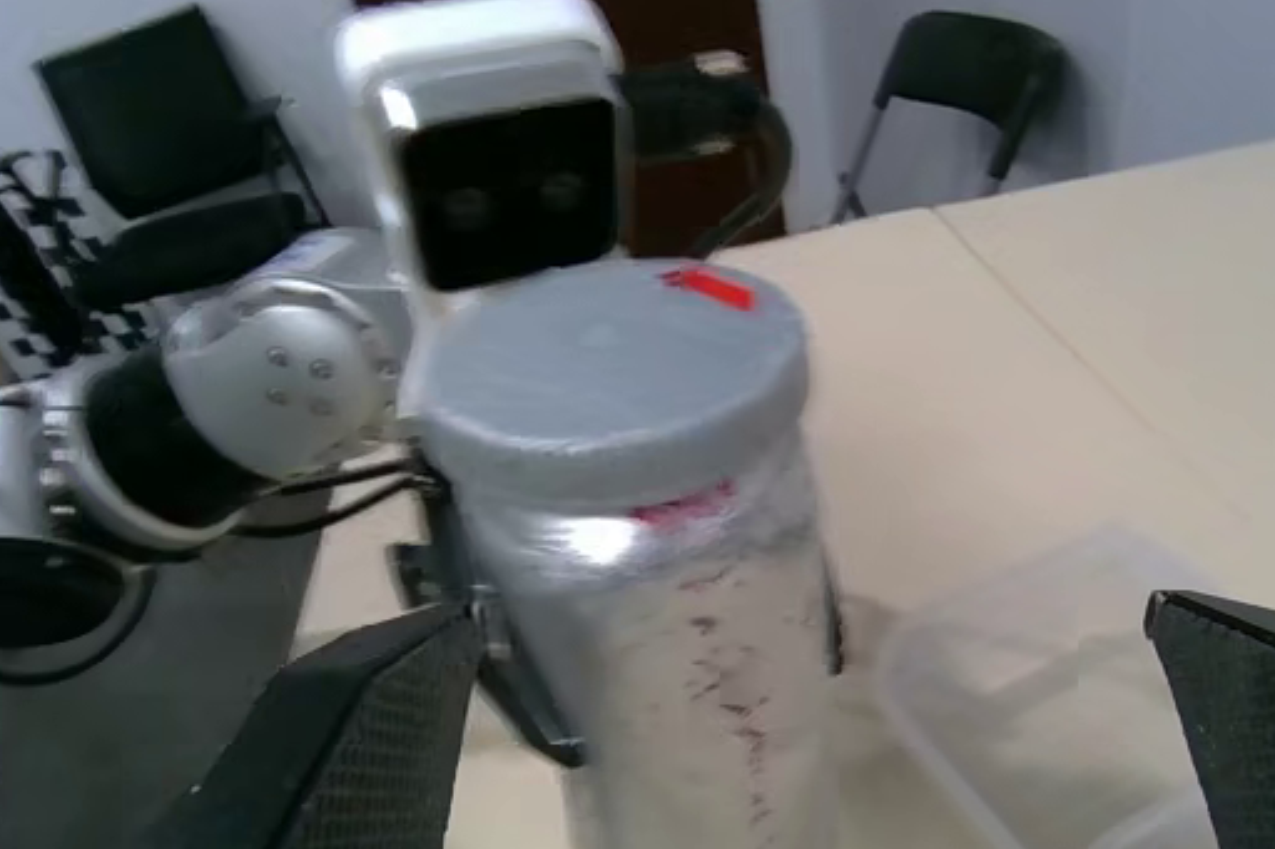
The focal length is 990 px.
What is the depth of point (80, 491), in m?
0.280
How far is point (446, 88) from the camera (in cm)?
16.9
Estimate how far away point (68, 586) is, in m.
0.294
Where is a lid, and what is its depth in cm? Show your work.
Position in the image: (618, 382)
Endpoints: (422, 382), (805, 382)
Size in pixels = 805 - 422 = 383 px
Actual size ≈ 4.7 cm
Distance = focal length * actual size / size in pixels = 990 * 4.7 / 383 = 12.1 cm
